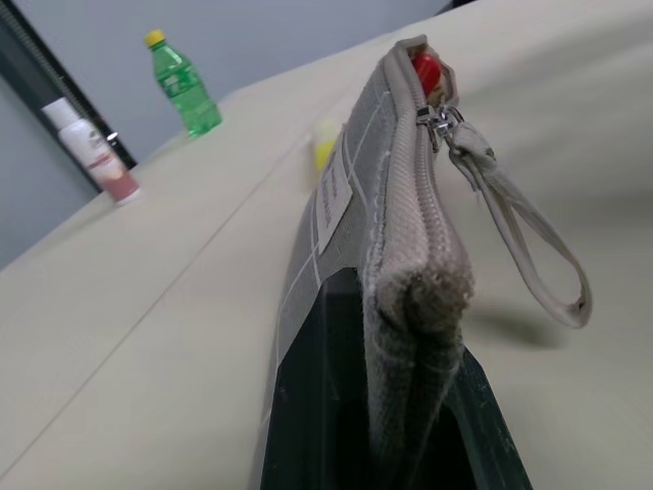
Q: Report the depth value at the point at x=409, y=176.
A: Approximately 7.6 centimeters.
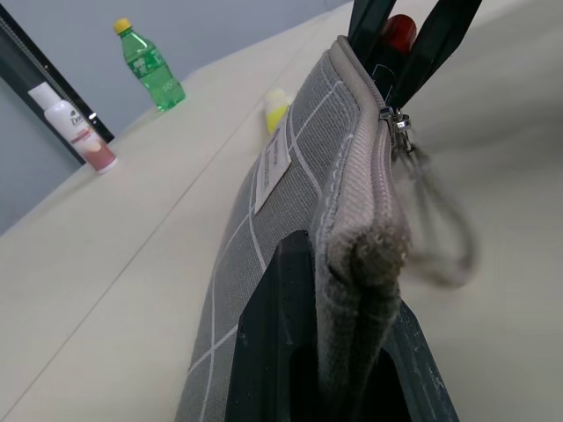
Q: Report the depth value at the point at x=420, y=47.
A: Approximately 12.7 centimeters.
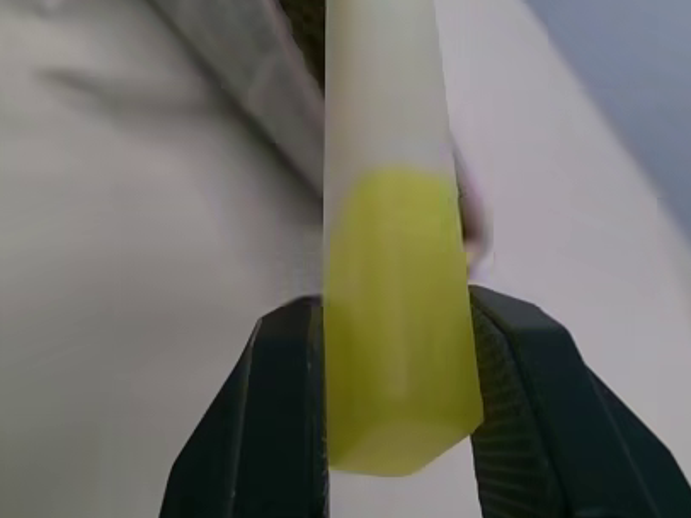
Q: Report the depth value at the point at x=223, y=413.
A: Approximately 7.0 centimeters.
